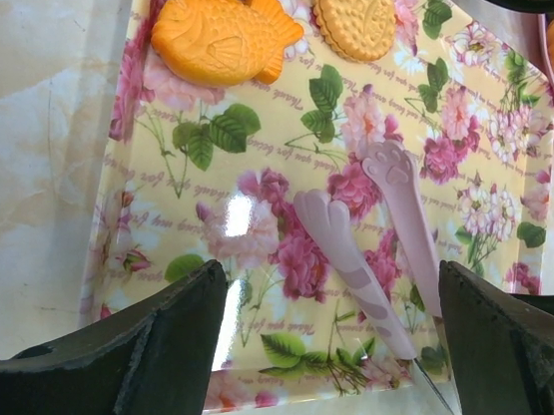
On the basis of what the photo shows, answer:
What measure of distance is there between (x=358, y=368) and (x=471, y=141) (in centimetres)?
16.0

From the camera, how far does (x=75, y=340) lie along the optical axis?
8.7cm

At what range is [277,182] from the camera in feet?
0.622

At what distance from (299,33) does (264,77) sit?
29 mm

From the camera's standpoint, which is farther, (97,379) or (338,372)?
(338,372)

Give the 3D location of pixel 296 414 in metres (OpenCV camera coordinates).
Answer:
(0.010, 0.097, 0.201)

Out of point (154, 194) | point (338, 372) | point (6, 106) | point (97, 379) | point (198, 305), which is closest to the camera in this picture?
point (97, 379)

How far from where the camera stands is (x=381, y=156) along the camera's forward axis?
0.704 ft

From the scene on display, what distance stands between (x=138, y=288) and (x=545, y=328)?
0.430 feet

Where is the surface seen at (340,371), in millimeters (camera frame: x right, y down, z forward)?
(31, 80, 205)

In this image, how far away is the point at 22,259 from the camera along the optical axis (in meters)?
0.145

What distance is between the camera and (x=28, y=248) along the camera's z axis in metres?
0.146

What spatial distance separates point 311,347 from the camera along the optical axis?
0.659ft

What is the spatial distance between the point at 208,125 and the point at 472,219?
0.183 m

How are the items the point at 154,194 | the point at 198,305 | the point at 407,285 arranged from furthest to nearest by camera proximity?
1. the point at 407,285
2. the point at 154,194
3. the point at 198,305

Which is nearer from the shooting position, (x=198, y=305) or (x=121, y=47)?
(x=198, y=305)

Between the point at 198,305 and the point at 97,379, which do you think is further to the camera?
the point at 198,305

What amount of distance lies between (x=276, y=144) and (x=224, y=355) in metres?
0.091

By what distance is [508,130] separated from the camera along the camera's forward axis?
29.3 cm

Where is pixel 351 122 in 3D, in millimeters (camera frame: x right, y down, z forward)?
(37, -42, 211)

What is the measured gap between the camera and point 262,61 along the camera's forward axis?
16.7 cm

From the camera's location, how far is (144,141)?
16.2cm

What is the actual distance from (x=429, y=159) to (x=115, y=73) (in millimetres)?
167
